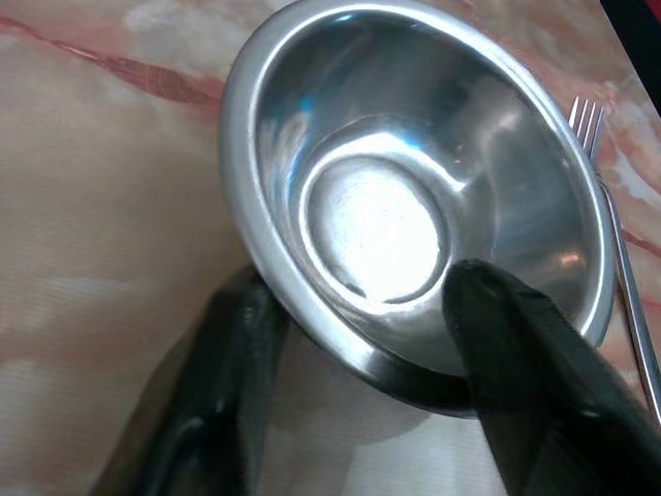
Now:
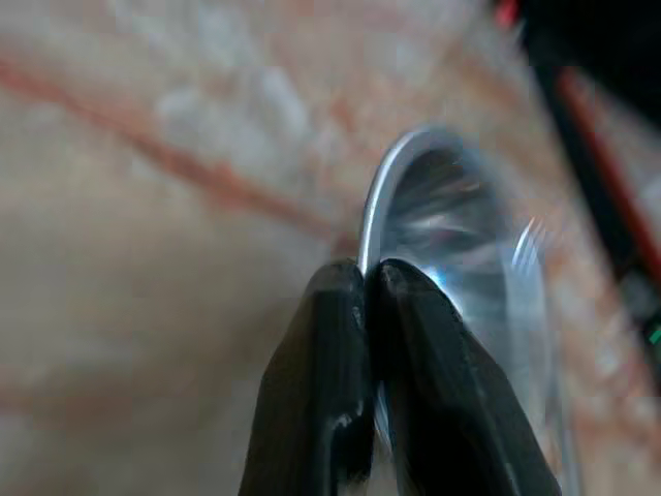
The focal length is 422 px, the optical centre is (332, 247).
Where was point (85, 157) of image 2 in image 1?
[53, 88]
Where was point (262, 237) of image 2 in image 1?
hidden
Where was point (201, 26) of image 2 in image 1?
out of view
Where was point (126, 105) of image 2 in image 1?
[89, 25]
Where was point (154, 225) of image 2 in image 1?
[142, 149]
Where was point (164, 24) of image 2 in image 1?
out of view
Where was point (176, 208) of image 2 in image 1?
[163, 127]
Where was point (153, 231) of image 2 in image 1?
[142, 156]
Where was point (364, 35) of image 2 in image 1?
out of view
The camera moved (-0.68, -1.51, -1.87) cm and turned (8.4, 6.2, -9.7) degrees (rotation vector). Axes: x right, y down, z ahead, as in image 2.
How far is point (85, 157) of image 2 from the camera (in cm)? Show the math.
Same point in image 1: (53, 88)
Lens distortion: small
Corrected for the turn = (53, 88) rotated by (-8.4, -6.2, 9.7) degrees = (27, 97)
Parallax in y = 97 - 157 = -60 px
Pixels from centre = 97 - 247 = -150 px
Depth = (focal length * move down - pixels from centre * move ahead) / parallax = (422 * (-1.51) - (-150) * (-1.87)) / (-60) = (-637.22 - 280.5) / (-60) = -917.72 / (-60) = 15.3 cm
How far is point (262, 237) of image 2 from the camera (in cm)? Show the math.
Same point in image 1: hidden, so can't triangulate
Estimated depth: about 16.9 cm
